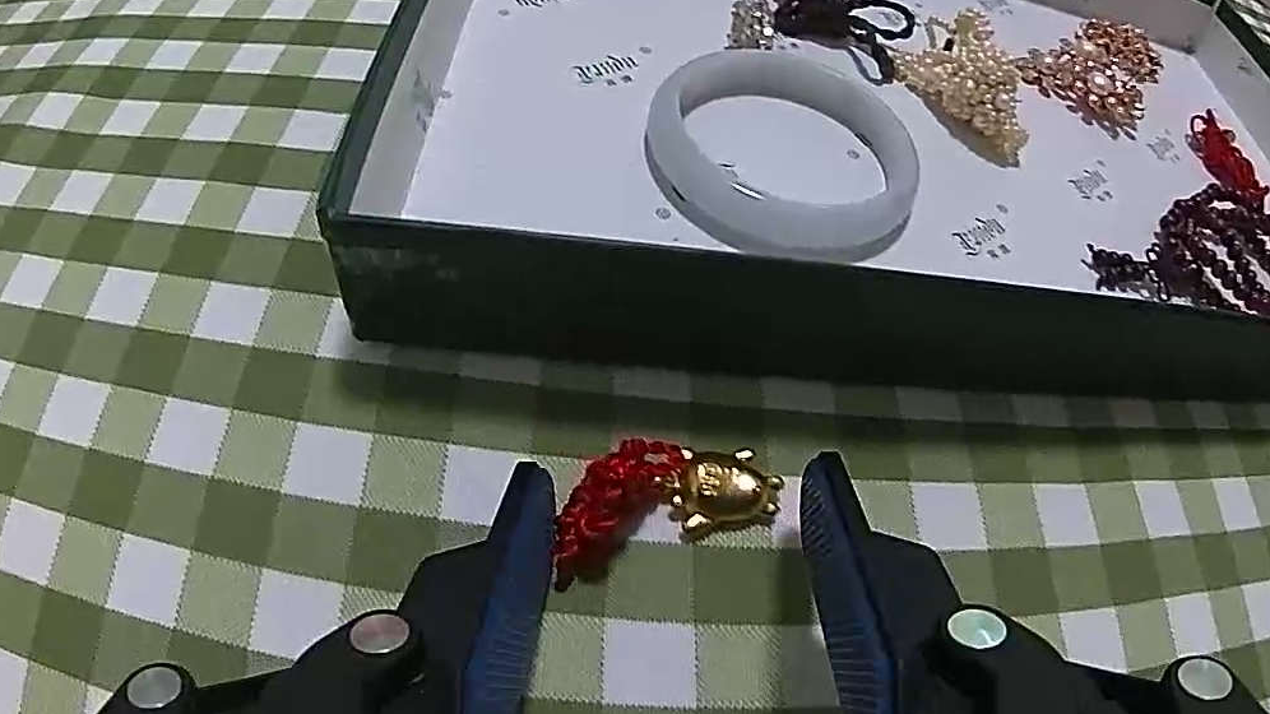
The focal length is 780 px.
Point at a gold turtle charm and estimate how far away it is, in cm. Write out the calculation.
Position in the image: (722, 491)
Opposite edges: (670, 494), (778, 494)
Span in the image = 778 - 670 = 108 px
Physical span ≈ 1.9 cm
Distance from the camera = focal length * physical span / span in the image = 780 * 1.9 / 108 = 13.7 cm
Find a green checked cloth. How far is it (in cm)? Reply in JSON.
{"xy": [21, 404], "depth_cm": 11.4}
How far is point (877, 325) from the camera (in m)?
0.14
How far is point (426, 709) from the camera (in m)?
0.07
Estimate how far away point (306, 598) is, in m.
0.11
